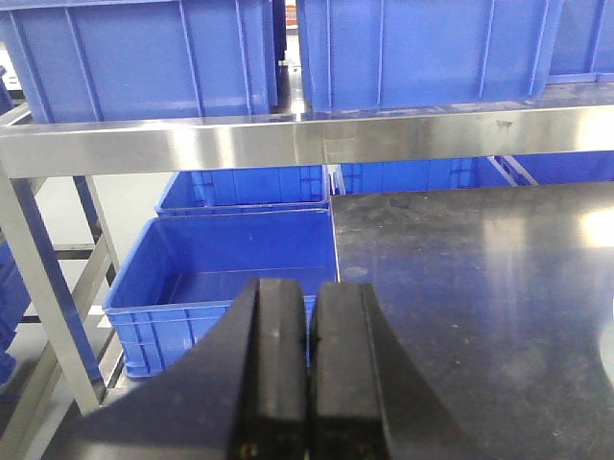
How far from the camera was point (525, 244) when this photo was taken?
1.643ft

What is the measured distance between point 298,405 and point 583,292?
1.437ft

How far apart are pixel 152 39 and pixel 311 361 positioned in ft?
1.89

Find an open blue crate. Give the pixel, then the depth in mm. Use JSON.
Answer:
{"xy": [145, 317], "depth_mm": 839}

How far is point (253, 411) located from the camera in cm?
7.7

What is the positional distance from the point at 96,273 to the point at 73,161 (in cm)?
93.4

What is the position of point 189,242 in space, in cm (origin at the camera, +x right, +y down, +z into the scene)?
(-25.7, 8.3, 113.9)

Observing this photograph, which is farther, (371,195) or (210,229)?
(210,229)

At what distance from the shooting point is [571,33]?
69.3cm

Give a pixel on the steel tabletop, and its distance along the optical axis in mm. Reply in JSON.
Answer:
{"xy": [480, 288], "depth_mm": 443}

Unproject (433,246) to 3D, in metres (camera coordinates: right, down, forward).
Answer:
(0.146, 0.041, 0.507)

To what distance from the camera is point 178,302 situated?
1087 mm

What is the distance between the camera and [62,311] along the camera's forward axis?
2.456 ft

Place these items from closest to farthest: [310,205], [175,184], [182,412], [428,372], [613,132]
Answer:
[182,412] < [428,372] < [613,132] < [310,205] < [175,184]

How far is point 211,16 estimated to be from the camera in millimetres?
573

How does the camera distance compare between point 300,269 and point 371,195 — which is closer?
point 371,195

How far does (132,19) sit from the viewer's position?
1.879 feet

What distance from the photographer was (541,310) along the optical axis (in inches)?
16.31

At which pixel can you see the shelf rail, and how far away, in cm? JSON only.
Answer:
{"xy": [289, 144], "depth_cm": 59.9}

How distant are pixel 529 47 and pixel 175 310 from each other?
0.67 meters
